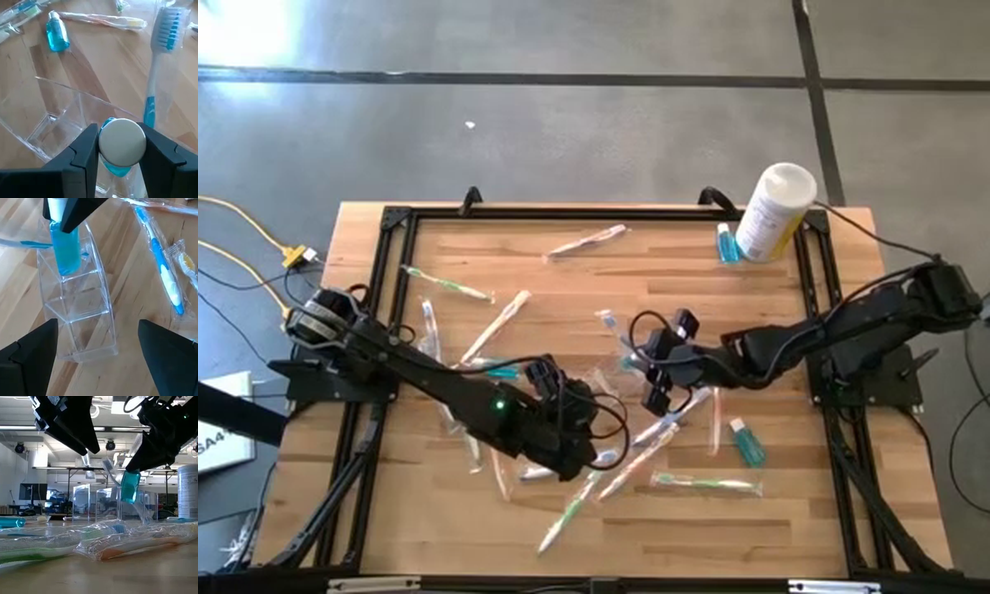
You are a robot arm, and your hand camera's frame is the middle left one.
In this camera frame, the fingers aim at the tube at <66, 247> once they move up.
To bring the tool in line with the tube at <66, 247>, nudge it left.
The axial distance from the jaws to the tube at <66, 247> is 4 inches.
